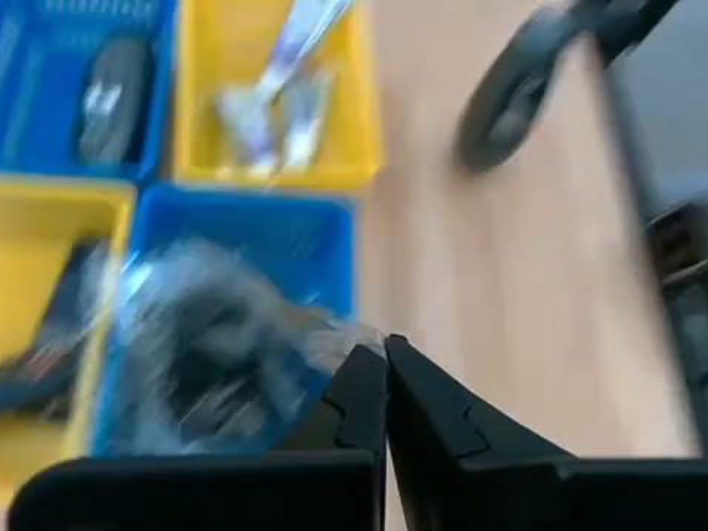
In this photo, of the surface at x=202, y=93 and the surface at x=49, y=378, the more distant one is the surface at x=202, y=93.
The surface at x=463, y=183 sits 347 mm from the camera.
The surface at x=465, y=143 lies at roughly 323 mm from the camera.
A string stretched from the surface at x=136, y=84 to the surface at x=465, y=143 would measure 215 mm.
The depth of the surface at x=109, y=118 is 288 mm.
The photo places the surface at x=680, y=223 at a depth of 309 mm.
The surface at x=109, y=118 lies at a distance from the surface at x=680, y=223 of about 364 mm.
The surface at x=136, y=84 is at a depth of 295 mm.
